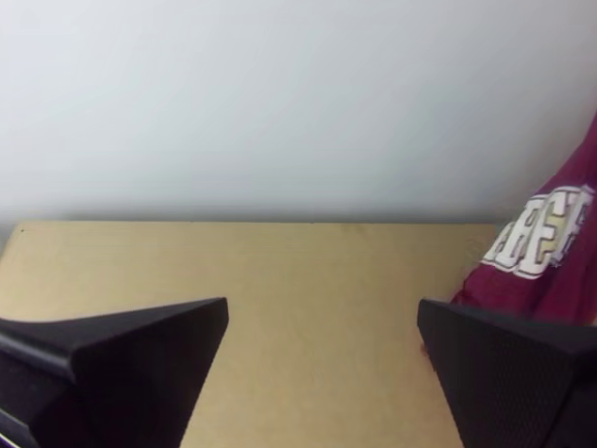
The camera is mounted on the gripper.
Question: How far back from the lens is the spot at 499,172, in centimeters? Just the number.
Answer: 64.6

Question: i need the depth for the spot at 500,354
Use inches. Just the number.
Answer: 2.3

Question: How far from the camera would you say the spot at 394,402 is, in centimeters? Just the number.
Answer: 30.2

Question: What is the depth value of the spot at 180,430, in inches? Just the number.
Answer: 2.8

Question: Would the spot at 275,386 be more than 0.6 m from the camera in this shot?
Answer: No.

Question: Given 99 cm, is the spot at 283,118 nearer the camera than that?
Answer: Yes.

